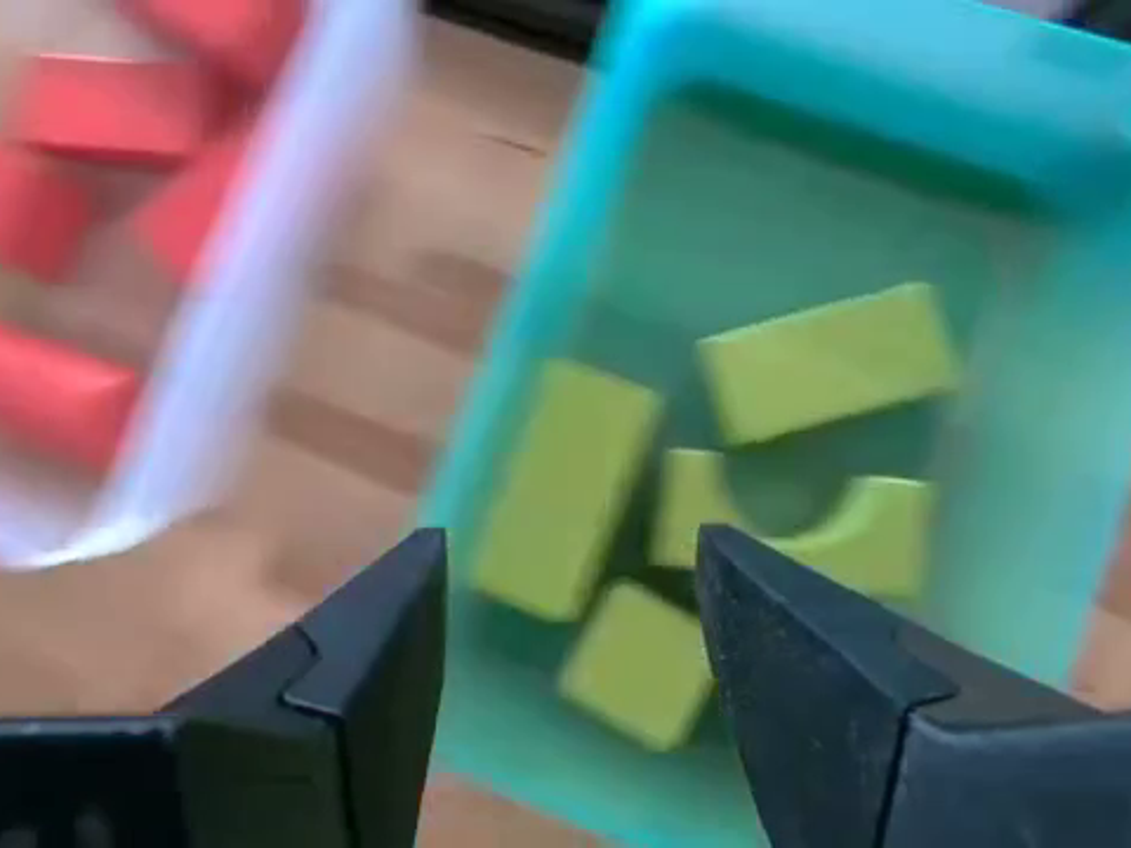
Hit the yellow-green blocks from its left side, as seen in the image: would it move toward the picture's middle?
=> no
Starting from the centre of the picture, which direction leads away from the teal tray at (x=778, y=191), right or left?
=> left
